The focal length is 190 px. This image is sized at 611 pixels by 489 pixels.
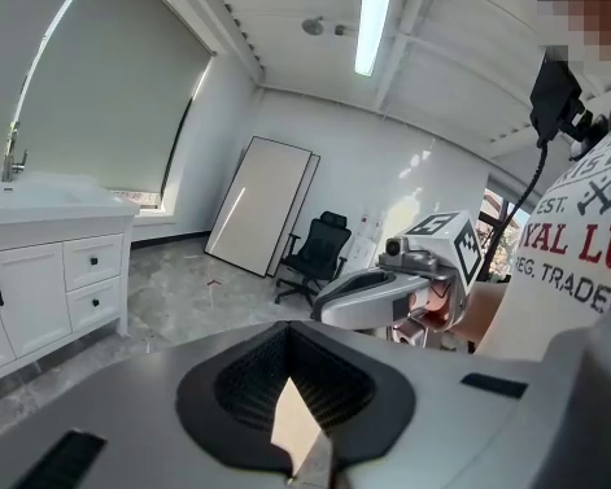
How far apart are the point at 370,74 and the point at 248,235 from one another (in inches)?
94.45

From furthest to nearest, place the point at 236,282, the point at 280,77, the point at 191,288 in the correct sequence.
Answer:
the point at 280,77
the point at 236,282
the point at 191,288

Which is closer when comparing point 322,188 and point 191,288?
point 191,288

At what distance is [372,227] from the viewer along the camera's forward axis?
2.777 meters

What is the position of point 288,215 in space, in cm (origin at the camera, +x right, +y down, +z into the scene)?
(-22.2, -37.8, 255.6)

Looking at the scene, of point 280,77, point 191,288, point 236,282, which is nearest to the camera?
point 191,288

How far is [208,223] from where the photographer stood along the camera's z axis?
3.113 meters

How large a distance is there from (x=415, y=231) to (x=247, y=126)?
11.482 feet

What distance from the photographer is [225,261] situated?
97.69 inches

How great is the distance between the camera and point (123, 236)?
0.712m

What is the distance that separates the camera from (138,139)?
58.09 inches

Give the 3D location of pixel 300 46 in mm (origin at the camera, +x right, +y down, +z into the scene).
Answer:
(-10, -2522, 1791)

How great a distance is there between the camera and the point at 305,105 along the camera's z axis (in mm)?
2747

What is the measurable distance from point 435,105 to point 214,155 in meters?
3.330

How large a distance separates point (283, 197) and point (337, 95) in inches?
75.52

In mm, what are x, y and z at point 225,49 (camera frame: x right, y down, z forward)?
(-990, -2499, 1691)

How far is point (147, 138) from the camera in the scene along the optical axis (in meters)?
1.579

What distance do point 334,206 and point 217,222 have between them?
1696 millimetres

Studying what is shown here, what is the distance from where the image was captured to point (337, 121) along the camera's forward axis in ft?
8.958

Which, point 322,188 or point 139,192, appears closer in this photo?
point 139,192

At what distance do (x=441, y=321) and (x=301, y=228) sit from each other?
2.781 meters

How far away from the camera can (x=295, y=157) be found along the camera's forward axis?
256.0cm

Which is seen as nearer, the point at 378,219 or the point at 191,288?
the point at 191,288
